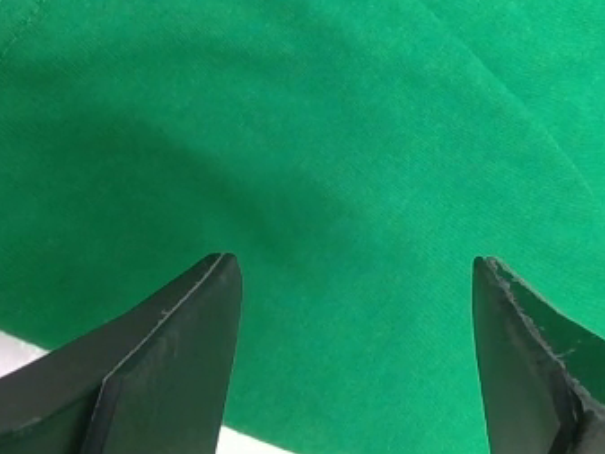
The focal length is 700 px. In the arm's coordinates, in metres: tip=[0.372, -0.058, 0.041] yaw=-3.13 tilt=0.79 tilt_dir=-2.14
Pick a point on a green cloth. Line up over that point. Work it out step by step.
Green cloth: pixel (350, 4)
Going straight down, the gripper lands at: (296, 230)
Error right in the image: about 0.015 m
Error up in the image: about 0.055 m
Image right, in the arm's axes = (cos(yaw), sin(yaw)) = (cos(-3.13), sin(-3.13)) = (-1.000, -0.012)
Image up, in the arm's axes = (-sin(yaw), cos(yaw)) = (0.012, -1.000)
Move = error right * image right + error up * image up = 0.015 * (-1.000, -0.012) + 0.055 * (0.012, -1.000) = (-0.014, -0.055) m
Target = tip + move = (0.372, -0.058) + (-0.014, -0.055) = (0.358, -0.113) m
Length of the move = sqrt((-0.014)^2 + (-0.055)^2) = 0.057 m
Lined up already (within 0.02 m)? 0.057 >= 0.02, so no
